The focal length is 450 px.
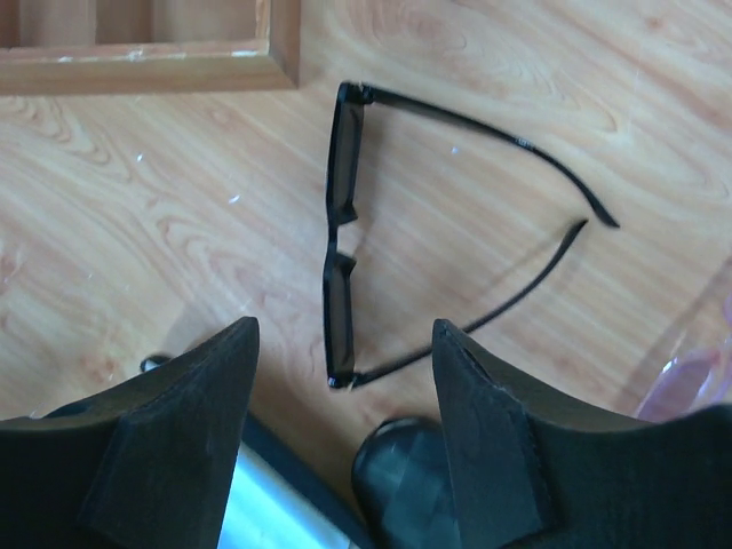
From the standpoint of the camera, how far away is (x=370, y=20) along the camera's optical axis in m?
0.239

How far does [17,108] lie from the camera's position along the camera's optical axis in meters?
0.272

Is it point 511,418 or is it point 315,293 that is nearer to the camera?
point 511,418

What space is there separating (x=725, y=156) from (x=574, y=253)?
85 millimetres

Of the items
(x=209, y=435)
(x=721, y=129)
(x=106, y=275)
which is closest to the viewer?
(x=209, y=435)

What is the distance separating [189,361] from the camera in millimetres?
102

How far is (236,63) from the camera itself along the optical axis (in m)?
0.211

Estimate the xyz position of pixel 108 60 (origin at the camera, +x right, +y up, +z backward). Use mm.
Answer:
(-122, 101, -211)

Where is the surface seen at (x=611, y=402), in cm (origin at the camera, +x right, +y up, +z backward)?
(13.0, -6.8, -23.1)

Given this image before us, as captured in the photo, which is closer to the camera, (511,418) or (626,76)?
(511,418)

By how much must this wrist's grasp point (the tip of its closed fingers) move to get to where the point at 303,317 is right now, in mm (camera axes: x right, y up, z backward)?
(-27, -6, -104)

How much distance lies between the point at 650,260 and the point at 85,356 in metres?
0.329

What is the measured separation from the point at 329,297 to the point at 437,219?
76 millimetres

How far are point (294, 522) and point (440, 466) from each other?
0.091 m

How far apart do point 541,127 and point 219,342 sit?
196 mm

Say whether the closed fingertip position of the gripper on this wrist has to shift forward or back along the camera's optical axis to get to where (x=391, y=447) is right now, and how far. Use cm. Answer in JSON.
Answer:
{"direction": "forward", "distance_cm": 6.9}

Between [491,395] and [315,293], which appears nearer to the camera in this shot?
[491,395]

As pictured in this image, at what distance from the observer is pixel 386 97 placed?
23.3 cm

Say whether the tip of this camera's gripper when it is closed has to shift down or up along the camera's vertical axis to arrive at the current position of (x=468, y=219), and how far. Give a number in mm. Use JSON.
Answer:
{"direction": "up", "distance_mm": 48}

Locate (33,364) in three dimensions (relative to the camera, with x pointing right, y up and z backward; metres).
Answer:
(-0.209, -0.059, -0.280)

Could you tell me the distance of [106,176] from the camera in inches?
10.48

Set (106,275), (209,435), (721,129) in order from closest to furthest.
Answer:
(209,435) → (721,129) → (106,275)

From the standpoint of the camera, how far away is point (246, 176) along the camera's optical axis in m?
0.254

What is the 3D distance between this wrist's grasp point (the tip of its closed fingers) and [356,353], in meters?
0.104

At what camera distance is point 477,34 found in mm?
231

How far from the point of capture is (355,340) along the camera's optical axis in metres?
0.249

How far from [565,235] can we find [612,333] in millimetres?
57
